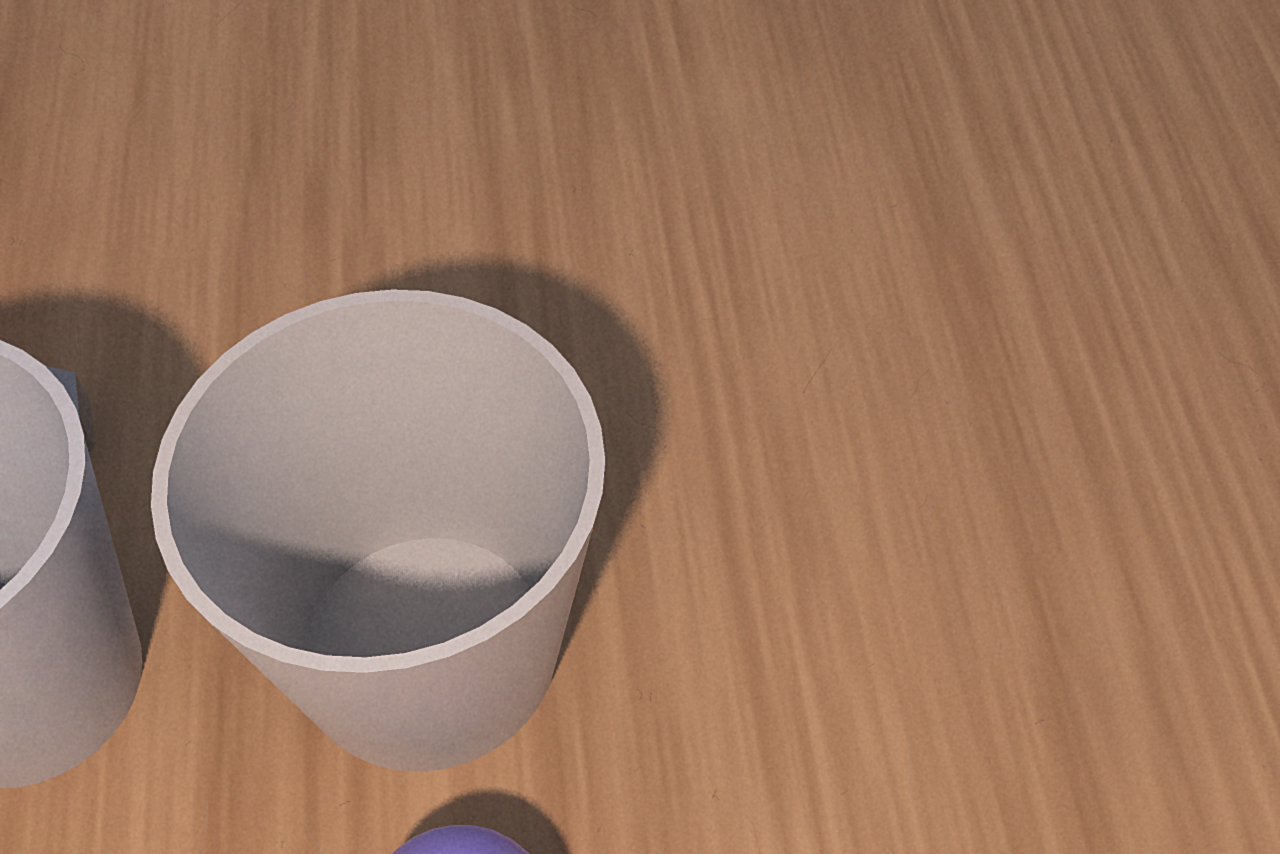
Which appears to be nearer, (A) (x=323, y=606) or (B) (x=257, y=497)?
(B) (x=257, y=497)

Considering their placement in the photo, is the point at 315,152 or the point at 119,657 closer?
the point at 119,657

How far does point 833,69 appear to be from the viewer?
0.481m

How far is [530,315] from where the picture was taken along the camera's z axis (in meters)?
0.429

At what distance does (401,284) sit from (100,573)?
141 mm

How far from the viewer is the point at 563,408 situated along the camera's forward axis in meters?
0.322

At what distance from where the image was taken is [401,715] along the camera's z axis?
1.019 ft

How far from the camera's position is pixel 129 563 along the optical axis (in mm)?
386

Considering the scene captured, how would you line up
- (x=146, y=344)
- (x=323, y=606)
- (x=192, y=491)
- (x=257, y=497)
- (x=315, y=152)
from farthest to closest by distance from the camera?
(x=315, y=152) → (x=146, y=344) → (x=323, y=606) → (x=257, y=497) → (x=192, y=491)

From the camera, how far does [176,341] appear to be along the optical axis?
42.4cm

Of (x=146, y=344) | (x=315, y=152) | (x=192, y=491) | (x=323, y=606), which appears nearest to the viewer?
(x=192, y=491)

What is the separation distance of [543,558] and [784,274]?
12.1cm

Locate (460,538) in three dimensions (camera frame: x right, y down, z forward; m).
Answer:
(-0.044, 0.027, 0.384)

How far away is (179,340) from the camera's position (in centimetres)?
42.4

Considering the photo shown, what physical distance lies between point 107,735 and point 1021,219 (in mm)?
278

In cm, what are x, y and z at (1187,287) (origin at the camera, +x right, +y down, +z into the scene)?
(15.0, -3.8, 43.3)

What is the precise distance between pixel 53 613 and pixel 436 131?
0.696ft

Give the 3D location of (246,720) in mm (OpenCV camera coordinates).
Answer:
(-91, 68, 363)

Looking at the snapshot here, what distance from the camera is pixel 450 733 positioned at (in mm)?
330

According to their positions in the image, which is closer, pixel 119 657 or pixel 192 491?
pixel 192 491

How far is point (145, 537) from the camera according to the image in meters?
0.390

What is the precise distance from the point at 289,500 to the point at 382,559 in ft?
0.122

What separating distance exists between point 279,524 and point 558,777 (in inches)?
3.33
